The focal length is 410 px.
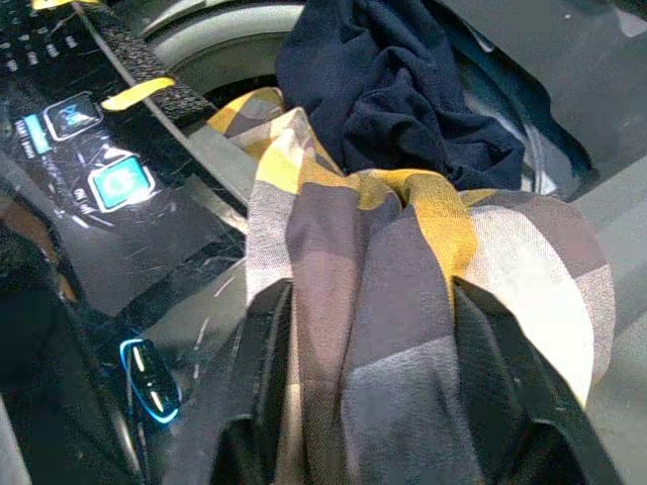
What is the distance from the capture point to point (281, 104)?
448mm

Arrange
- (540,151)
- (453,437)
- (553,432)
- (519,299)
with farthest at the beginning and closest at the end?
(540,151), (519,299), (453,437), (553,432)

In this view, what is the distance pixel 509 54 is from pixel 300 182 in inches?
10.92

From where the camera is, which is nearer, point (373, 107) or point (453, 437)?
point (453, 437)

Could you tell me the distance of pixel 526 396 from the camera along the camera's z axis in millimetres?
72

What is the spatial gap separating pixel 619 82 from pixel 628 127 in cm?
3.4

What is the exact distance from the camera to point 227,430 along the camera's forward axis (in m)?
0.067

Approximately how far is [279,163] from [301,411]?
0.091 metres

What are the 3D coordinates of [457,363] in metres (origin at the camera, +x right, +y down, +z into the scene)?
(0.031, 0.029, 0.095)

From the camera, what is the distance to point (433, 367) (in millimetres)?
95

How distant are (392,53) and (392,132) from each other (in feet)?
0.246

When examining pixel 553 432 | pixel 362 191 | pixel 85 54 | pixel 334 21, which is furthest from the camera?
pixel 334 21

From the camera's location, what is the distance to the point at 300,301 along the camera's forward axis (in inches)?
4.45

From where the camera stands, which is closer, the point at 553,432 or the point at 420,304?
the point at 553,432

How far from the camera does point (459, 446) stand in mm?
88

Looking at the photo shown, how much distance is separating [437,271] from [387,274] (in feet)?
0.044

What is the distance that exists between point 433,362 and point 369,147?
273mm

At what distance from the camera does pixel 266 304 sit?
0.333ft

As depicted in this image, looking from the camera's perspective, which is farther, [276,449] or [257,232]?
[257,232]

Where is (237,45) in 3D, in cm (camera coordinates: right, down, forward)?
(-10.1, -22.3, 47.5)

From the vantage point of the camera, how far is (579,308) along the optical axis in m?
0.122

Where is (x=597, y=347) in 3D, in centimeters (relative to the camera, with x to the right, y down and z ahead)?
(8.4, 3.4, 12.5)

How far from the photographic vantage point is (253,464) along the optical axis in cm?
7.1
